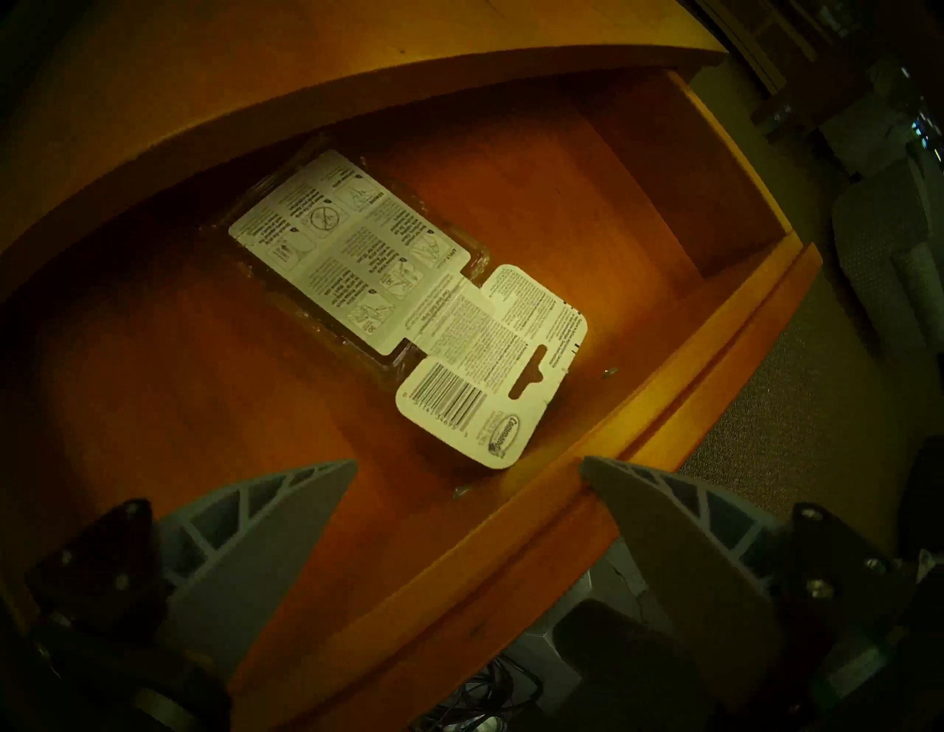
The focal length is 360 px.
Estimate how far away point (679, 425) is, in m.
0.128
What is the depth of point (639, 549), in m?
0.083
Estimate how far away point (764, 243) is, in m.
0.216
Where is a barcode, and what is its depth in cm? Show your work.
Pixel: (444, 395)
Endpoints: (423, 380), (474, 414)
Size in pixels = √((474 - 423)² + (414 - 380)²) = 61 px
Actual size ≈ 2.7 cm
Depth = focal length × actual size / size in pixels = 360 × 2.7 / 61 = 15.9 cm
